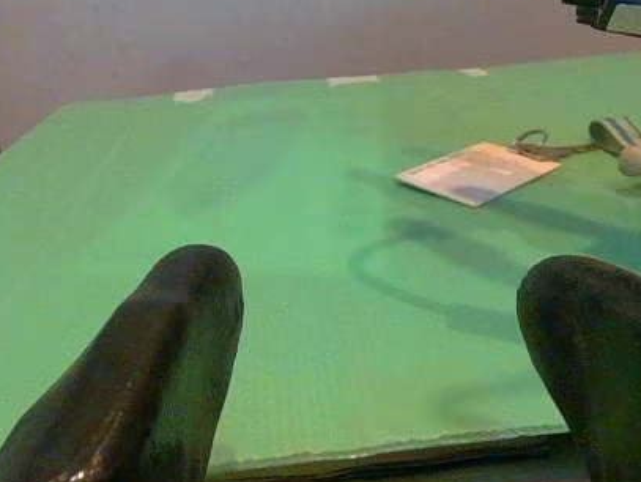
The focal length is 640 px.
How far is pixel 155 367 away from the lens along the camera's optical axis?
0.223ft

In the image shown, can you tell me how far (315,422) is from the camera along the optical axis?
16.9 centimetres

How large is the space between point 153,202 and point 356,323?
15.5 cm

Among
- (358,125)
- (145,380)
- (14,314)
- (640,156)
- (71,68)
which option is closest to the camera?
(145,380)

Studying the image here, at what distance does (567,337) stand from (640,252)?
6.78 inches

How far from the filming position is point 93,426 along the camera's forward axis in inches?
2.42

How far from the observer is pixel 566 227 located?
0.262 meters

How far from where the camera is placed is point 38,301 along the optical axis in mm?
238

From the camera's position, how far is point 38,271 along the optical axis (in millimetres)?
261

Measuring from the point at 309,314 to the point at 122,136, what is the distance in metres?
0.282

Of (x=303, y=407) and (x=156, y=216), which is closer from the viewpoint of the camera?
(x=303, y=407)

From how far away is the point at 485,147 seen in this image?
0.355 meters

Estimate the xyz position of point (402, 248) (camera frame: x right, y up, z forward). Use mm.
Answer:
(33, -3, 256)

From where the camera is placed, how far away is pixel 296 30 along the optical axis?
71.7cm

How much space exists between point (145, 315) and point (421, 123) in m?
0.357

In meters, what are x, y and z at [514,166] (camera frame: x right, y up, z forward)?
(0.100, 0.038, 0.326)

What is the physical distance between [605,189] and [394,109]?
188mm

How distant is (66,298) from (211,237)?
65 mm

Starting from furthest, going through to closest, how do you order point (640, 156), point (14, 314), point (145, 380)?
point (640, 156), point (14, 314), point (145, 380)

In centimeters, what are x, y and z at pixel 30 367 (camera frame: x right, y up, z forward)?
(-8.9, -3.9, 20.0)

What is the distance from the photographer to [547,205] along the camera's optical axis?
0.283m

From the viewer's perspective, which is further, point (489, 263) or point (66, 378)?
point (489, 263)

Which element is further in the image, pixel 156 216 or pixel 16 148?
pixel 16 148
